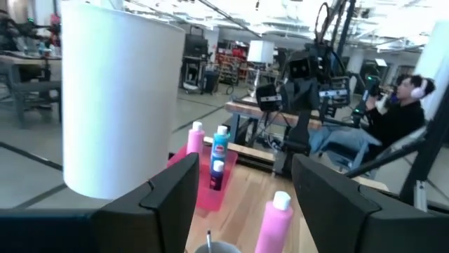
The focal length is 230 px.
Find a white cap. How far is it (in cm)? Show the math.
Position in the image: (281, 200)
Endpoints: (279, 209), (284, 192)
Span in pixels = sqrt((284 - 279)**2 + (209 - 192)**2) = 18 px
Physical span ~ 3.2 cm
Distance = focal length * physical span / span in pixels = 230 * 3.2 / 18 = 40.9 cm
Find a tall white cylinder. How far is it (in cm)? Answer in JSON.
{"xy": [122, 60], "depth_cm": 26.7}
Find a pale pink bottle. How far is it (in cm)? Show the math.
Position in the image: (278, 214)
Endpoints: (263, 220), (289, 226)
Span in pixels = sqrt((289 - 263)**2 + (226 - 220)**2) = 27 px
Physical span ~ 4.7 cm
Distance = focal length * physical span / span in pixels = 230 * 4.7 / 27 = 40.0 cm
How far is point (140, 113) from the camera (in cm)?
29.9
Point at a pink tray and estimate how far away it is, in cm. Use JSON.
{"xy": [209, 199], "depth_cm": 57.1}
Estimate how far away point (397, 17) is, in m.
4.491
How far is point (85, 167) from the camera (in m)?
0.299
